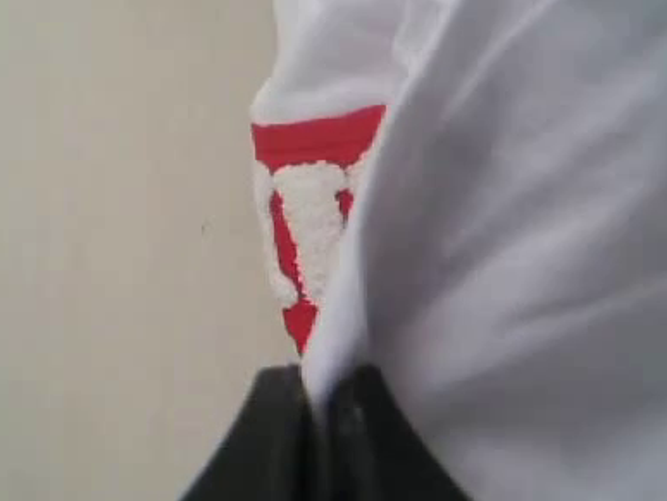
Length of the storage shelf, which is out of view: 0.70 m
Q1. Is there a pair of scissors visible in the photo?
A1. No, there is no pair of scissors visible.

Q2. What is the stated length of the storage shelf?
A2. 0.70 m

Q3. Which of these two is further from the camera: pixel (224,111), pixel (28,12)? Reply in plain English.
A3. Measured from the camera, the farther of pixel (224,111) and pixel (28,12) is pixel (28,12).

Q4. What's the camera depth reading for the red logo at (312,217) (metres)? Reply in plain English.
A4. The camera is separated from the red logo at (312,217) by 0.233 m.

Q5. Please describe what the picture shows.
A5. A close-up view shows white fabric with a red and white textured design partly hidden by a fold, lying on a plain beige surface, with blurry dark gripper fingers at the bottom edge.

Q6. How far is pixel (280,432) from where the picture was taken (metres)? Reply in plain English.
A6. Pixel (280,432) appears at a camera distance of 0.096 m.

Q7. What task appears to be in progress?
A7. Handling or folding white fabric

